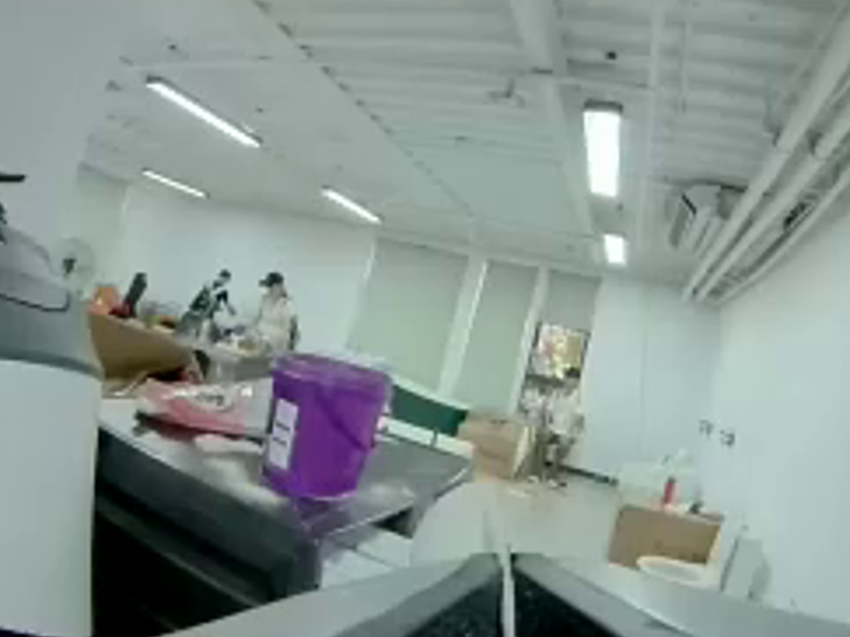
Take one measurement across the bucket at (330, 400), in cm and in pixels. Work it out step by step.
Real size ~ 12.9 cm
Opposite edges: (275, 423), (375, 435)
Size in pixels = sqrt((375 - 275)**2 + (435 - 423)**2) = 101 px
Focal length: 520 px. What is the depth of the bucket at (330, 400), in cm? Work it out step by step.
Depth = focal length * real size / size in pixels = 520 * 12.9 / 101 = 66.4 cm
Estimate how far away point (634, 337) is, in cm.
522.9
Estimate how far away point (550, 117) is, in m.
2.867
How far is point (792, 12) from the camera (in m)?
1.786
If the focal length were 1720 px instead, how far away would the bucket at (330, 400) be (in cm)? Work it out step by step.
Depth = focal length * real size / size in pixels = 1720 * 12.9 / 101 = 219.7 cm
